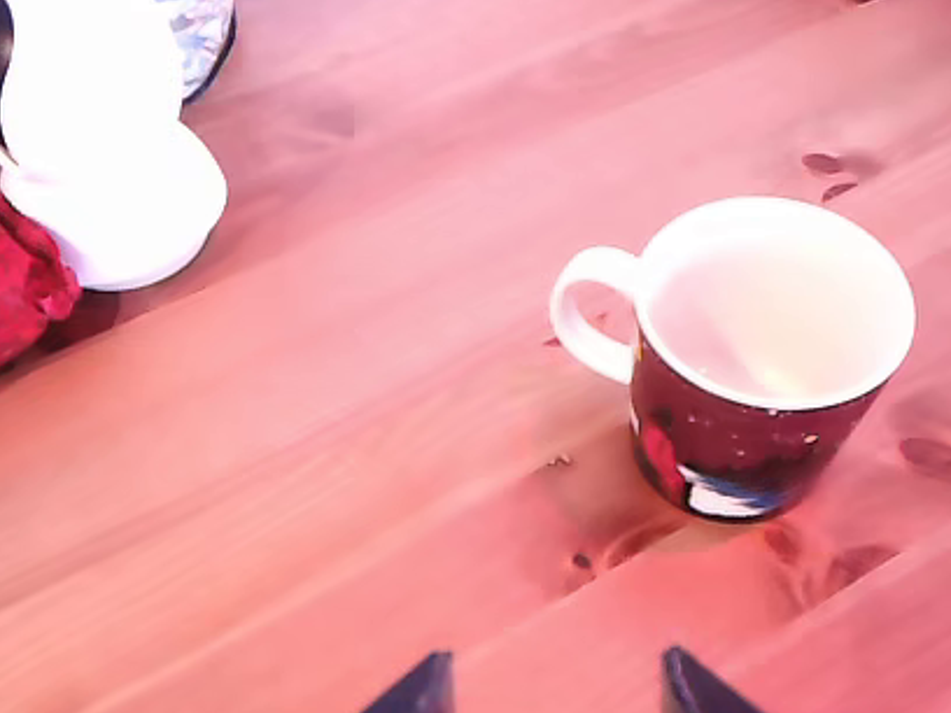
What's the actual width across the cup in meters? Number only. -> 0.092
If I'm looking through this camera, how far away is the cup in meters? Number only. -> 0.360
